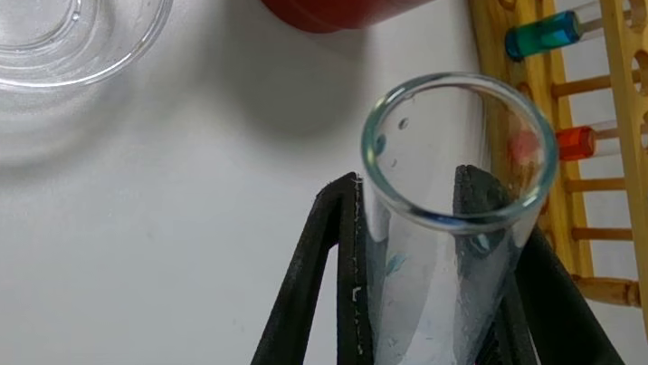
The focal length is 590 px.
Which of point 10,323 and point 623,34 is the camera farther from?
point 623,34
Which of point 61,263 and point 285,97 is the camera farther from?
point 285,97
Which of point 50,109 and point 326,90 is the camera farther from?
point 326,90
